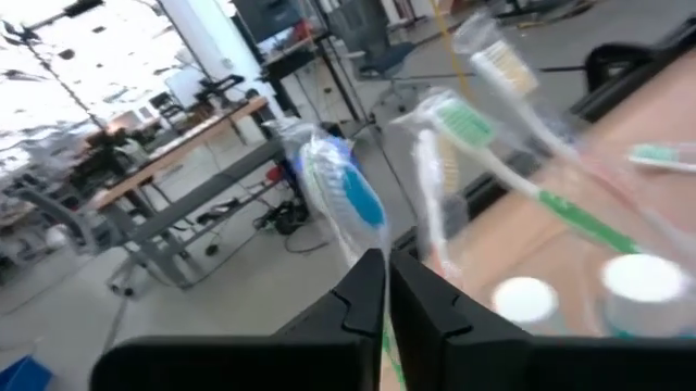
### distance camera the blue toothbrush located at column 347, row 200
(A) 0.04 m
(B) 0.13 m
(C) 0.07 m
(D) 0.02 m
(B) 0.13 m

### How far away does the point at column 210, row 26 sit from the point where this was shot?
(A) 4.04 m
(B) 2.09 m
(A) 4.04 m

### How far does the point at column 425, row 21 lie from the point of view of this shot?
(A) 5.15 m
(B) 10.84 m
(A) 5.15 m

